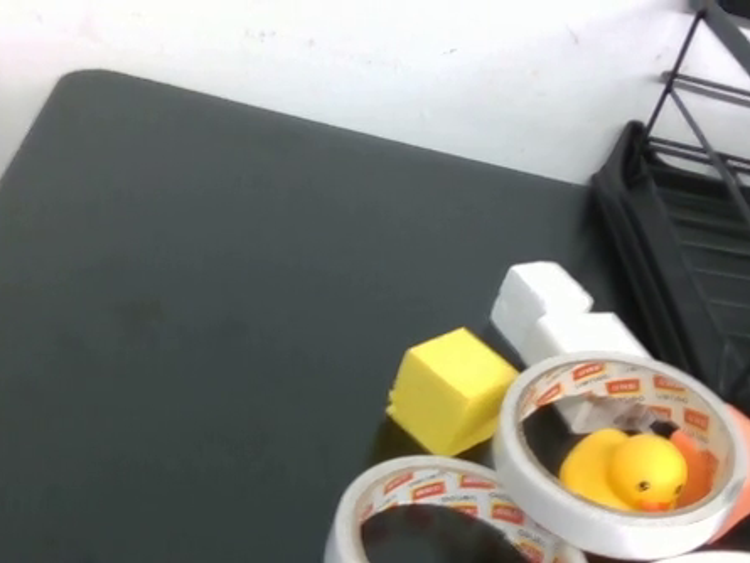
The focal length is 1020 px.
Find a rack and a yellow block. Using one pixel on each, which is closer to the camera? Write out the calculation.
Rack: pixel (717, 231), depth ≈ 64.2 cm
Yellow block: pixel (454, 380), depth ≈ 40.8 cm
Compare the depths: 40.8 < 64.2
Closer: yellow block
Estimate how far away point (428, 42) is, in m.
0.64
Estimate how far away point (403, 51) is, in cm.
64.1
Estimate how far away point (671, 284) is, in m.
0.55
